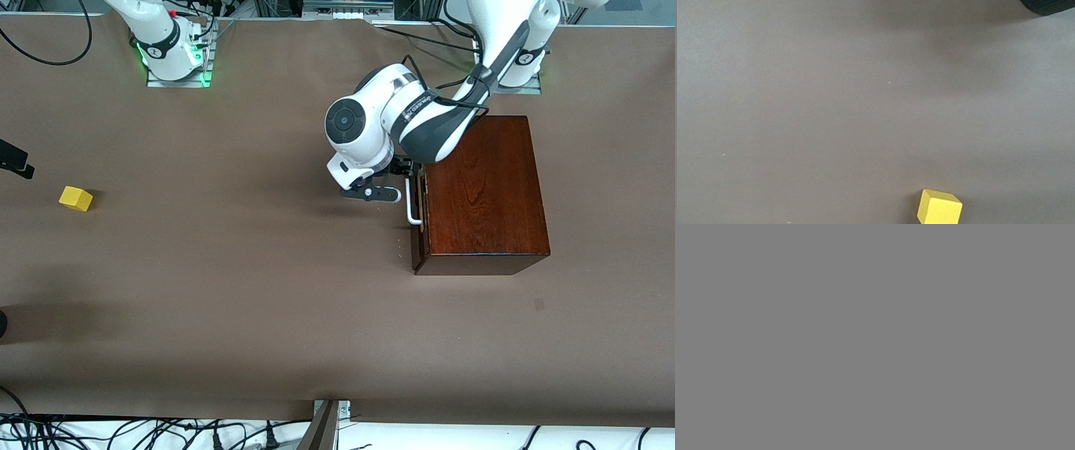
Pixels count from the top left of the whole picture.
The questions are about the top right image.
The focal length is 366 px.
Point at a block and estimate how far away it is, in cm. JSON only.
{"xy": [940, 212], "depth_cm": 53.5}
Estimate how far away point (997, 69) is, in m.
0.547
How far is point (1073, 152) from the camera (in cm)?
56.4
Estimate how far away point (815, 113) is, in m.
0.565
